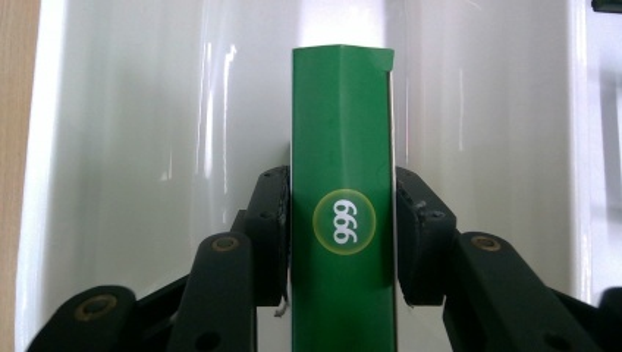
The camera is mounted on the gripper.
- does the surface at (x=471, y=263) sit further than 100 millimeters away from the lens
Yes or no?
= No
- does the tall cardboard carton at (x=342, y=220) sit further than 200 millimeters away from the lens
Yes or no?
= No
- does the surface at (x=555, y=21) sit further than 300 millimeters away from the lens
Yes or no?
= No
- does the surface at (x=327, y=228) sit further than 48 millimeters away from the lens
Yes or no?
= Yes
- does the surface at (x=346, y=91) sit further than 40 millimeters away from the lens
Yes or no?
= Yes
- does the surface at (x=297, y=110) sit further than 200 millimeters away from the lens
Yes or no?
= No
